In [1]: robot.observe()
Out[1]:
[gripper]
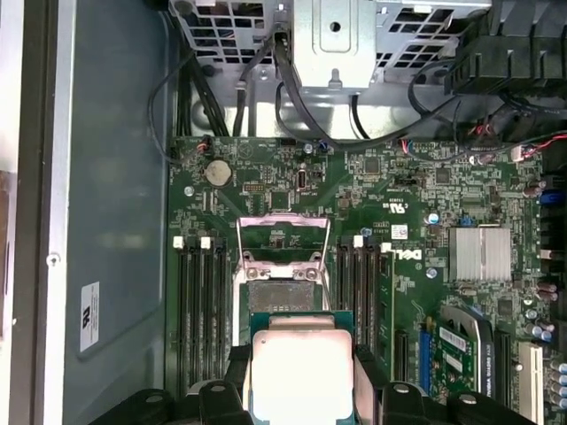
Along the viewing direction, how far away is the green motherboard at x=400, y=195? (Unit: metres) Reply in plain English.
Relative to the camera, the green motherboard at x=400, y=195 sits at a depth of 0.283 metres.
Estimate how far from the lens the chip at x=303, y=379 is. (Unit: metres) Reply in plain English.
From the lens, the chip at x=303, y=379 is about 0.146 metres away.
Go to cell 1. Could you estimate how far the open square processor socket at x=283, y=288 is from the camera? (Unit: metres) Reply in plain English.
The camera is separated from the open square processor socket at x=283, y=288 by 0.275 metres.
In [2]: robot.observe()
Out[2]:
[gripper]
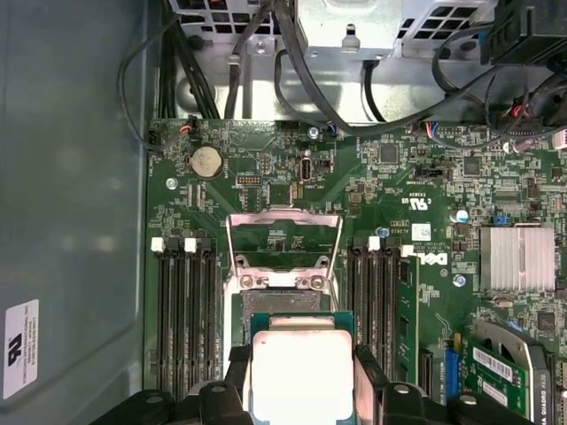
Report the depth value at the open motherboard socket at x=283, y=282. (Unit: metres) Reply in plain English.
Seen from the camera, the open motherboard socket at x=283, y=282 lies at a depth of 0.229 metres.
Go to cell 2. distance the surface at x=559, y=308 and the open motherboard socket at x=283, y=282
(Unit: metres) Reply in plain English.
The open motherboard socket at x=283, y=282 lies at a distance from the surface at x=559, y=308 of about 0.190 metres.
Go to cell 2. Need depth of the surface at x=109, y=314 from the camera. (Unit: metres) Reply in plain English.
The camera is separated from the surface at x=109, y=314 by 0.188 metres.
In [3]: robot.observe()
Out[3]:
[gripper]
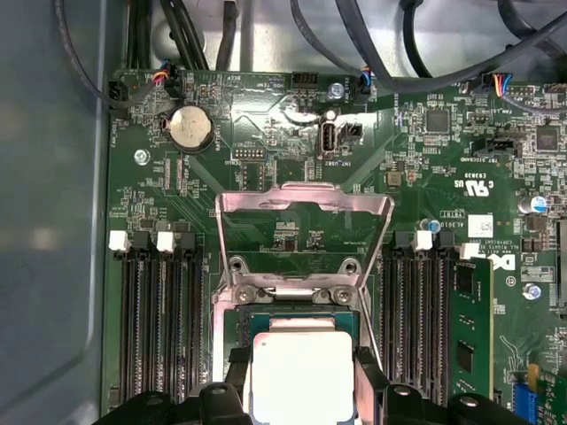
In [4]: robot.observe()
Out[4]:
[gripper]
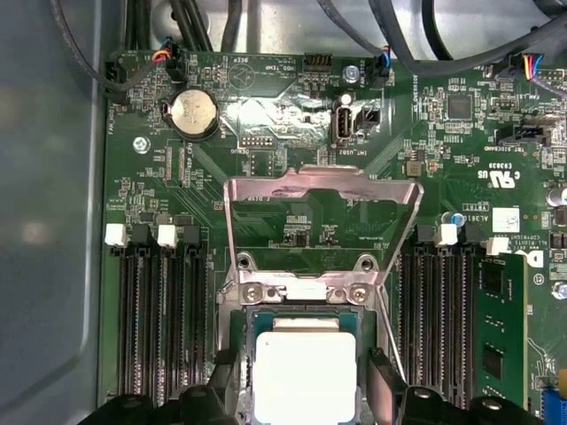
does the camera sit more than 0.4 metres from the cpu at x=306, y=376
no
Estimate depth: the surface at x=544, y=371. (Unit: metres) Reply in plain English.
The range from the camera to the surface at x=544, y=371 is 0.161 metres.
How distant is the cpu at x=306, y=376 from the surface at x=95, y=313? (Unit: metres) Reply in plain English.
Taking depth into account, the surface at x=95, y=313 and the cpu at x=306, y=376 are 0.094 metres apart.
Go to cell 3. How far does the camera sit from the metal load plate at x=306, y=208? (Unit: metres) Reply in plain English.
The metal load plate at x=306, y=208 is at a depth of 0.172 metres.
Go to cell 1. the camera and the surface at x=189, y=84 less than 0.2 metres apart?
no
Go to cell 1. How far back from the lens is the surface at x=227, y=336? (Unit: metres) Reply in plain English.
Relative to the camera, the surface at x=227, y=336 sits at a depth of 0.275 metres.
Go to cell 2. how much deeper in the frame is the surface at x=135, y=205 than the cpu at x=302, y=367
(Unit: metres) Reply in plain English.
The surface at x=135, y=205 is more remote from the camera than the cpu at x=302, y=367 by 0.076 metres.
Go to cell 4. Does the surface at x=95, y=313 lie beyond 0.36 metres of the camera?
no
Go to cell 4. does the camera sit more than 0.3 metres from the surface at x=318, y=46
no
